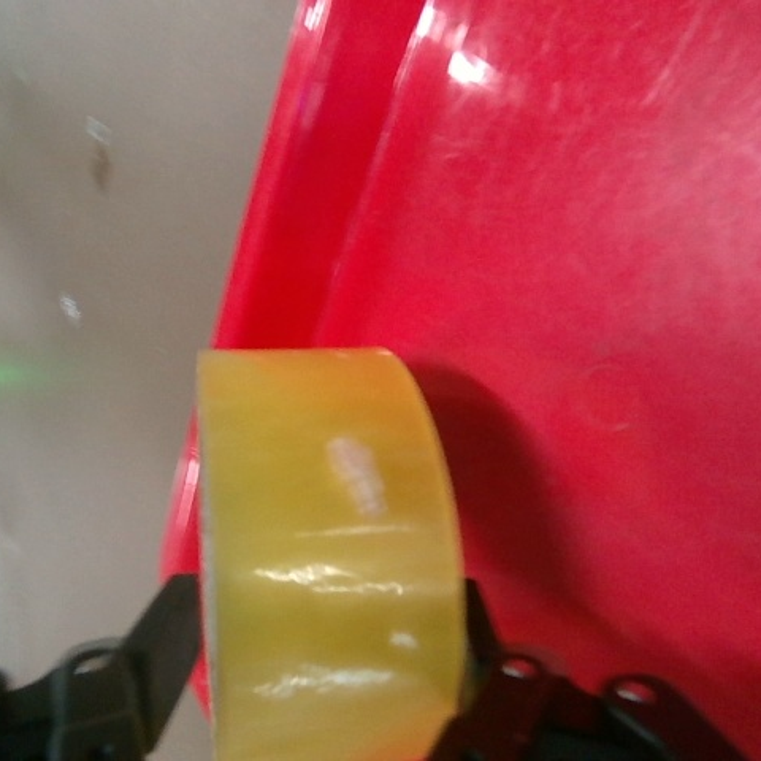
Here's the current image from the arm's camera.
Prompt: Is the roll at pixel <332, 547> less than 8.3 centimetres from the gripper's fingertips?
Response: yes

